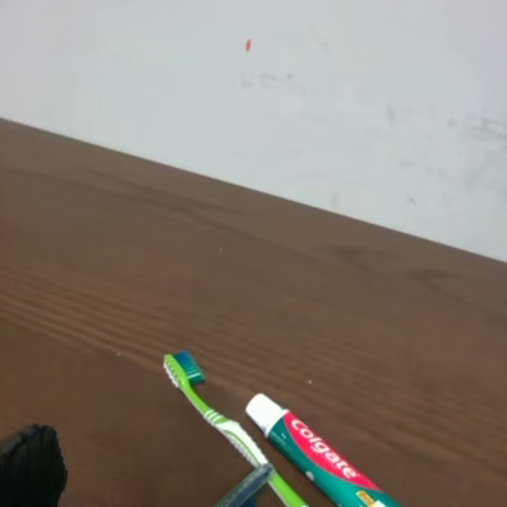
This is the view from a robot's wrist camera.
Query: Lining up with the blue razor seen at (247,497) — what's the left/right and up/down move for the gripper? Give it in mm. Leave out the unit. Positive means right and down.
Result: [-19, 145]
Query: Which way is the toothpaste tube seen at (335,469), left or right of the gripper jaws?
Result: right
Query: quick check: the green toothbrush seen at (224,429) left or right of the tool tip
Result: left
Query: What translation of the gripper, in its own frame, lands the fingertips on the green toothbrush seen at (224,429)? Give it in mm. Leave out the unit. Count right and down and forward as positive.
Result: [-35, 141, 153]
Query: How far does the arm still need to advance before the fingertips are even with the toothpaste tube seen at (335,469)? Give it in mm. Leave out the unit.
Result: 126
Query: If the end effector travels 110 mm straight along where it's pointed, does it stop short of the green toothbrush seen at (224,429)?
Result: Yep.
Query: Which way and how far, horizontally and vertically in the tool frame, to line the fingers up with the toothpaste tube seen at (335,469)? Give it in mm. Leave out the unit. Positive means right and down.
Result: [29, 146]
